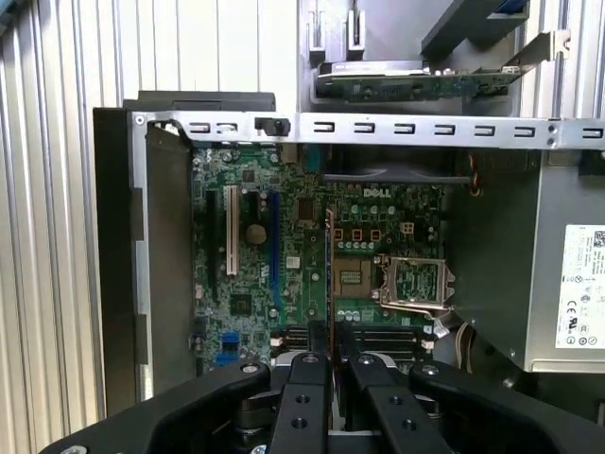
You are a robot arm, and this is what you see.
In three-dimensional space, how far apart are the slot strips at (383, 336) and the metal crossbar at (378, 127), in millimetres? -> About 240 mm, straight-line.
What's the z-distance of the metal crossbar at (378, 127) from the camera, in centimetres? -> 20.5 cm, roughly.
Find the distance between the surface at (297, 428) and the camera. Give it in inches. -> I'd say 3.0 in.
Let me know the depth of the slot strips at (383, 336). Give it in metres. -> Maybe 0.377 m.
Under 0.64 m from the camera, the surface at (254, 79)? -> yes
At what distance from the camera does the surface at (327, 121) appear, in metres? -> 0.204 m.
